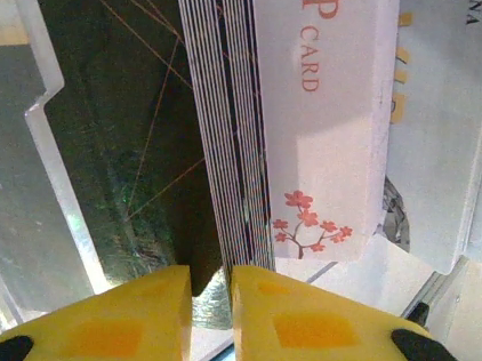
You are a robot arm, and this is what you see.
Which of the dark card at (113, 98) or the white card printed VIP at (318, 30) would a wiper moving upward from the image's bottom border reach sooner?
the dark card
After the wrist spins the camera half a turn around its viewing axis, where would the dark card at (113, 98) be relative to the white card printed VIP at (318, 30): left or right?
right
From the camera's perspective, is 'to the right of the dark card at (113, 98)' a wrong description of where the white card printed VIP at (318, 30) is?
no
